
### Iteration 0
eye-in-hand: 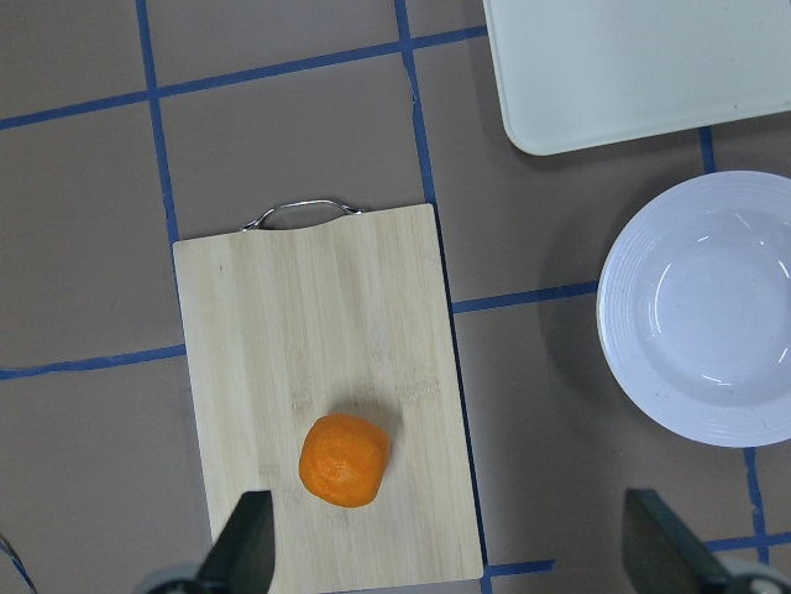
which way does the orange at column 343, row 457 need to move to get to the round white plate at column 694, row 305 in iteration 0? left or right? right

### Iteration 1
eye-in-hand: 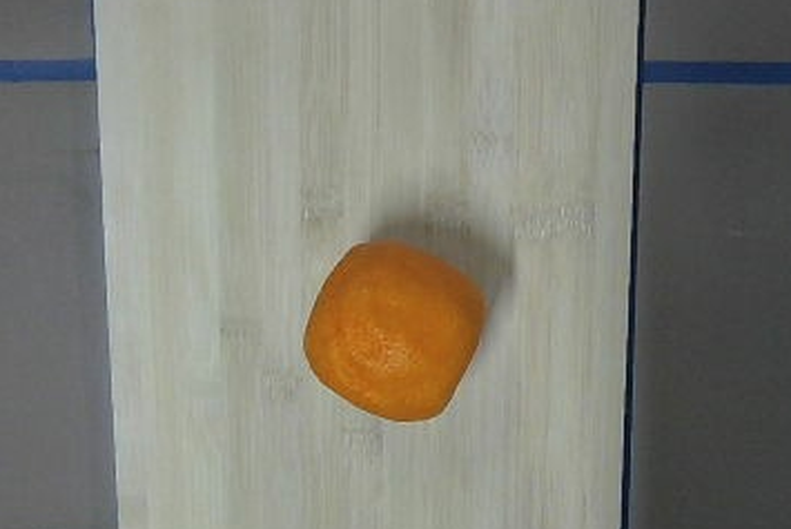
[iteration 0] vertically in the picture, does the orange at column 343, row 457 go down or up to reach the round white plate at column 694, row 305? up
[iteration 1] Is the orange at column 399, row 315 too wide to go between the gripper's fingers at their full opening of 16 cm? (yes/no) No
